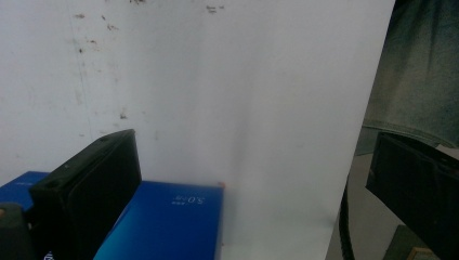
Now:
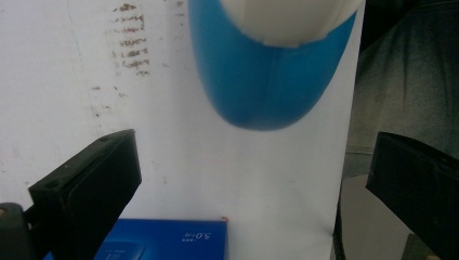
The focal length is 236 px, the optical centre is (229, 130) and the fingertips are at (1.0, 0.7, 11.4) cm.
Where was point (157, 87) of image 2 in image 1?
[154, 20]
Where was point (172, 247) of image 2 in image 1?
[161, 210]
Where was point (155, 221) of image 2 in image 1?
[143, 182]
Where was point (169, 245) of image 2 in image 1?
[157, 207]
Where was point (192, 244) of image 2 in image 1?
[183, 208]
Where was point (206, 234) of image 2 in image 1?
[199, 199]
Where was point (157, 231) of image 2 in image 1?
[145, 192]
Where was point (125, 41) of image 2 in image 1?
out of view
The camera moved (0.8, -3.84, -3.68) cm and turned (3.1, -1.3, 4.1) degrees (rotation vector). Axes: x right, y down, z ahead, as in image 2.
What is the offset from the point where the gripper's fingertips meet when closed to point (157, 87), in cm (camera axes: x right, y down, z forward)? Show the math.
In image 1: (154, 20)
Lens distortion: small
With the camera's turn undone = (154, 20) rotated by (-3.1, 1.3, -4.1) degrees = (154, 41)
Disparity in y = 41 - 87 = -46 px
Pixels from centre = 41 - 130 = -89 px
Depth = (focal length * move down - pixels from centre * move ahead) / disparity = (236 * (-3.84) - (-89) * (-3.68)) / (-46) = (-906.24 - 327.52) / (-46) = -1233.76 / (-46) = 26.8 cm
Right of the camera = (x - centre x) * depth / focal length = (157 - 229) * 26.8 / 236 = -8.2 cm
Down from the camera = (y - centre y) * depth / focal length = (87 - 130) * 26.8 / 236 = -4.9 cm
Offset = (right, down, depth) - fingertips = (-8.2, -4.9, 26.8) - (1.0, 0.7, 11.4) = (-9.2, -5.6, 15.4) cm
Between the fingers? no
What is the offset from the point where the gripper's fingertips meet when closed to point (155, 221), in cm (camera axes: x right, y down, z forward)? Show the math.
In image 1: (143, 182)
Lens distortion: small
With the camera's turn undone = (143, 182) rotated by (-3.1, 1.3, -4.1) degrees = (152, 201)
Disparity in y = 201 - 221 = -20 px
Pixels from centre = 201 - 130 = 71 px
Depth = (focal length * move down - pixels from centre * move ahead) / disparity = (236 * (-3.84) - 71 * (-3.68)) / (-20) = (-906.24 - (-261.28)) / (-20) = -644.96 / (-20) = 32.2 cm
Right of the camera = (x - centre x) * depth / focal length = (155 - 229) * 32.2 / 236 = -10.1 cm
Down from the camera = (y - centre y) * depth / focal length = (221 - 130) * 32.2 / 236 = 12.4 cm
Offset = (right, down, depth) - fingertips = (-10.1, 12.4, 32.2) - (1.0, 0.7, 11.4) = (-11.1, 11.7, 20.8) cm
Between the fingers? no
